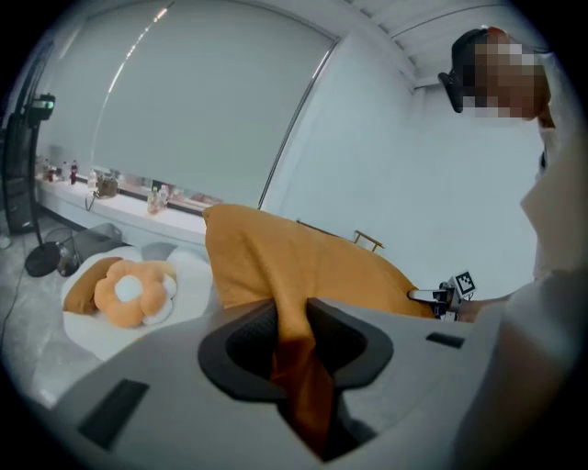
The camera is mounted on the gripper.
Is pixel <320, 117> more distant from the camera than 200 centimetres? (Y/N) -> N.
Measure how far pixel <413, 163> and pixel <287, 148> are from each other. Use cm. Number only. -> 121.8
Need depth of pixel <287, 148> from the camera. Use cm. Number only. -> 91.8
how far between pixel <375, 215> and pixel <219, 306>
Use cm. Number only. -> 156.0
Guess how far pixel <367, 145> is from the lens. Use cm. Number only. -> 102.0
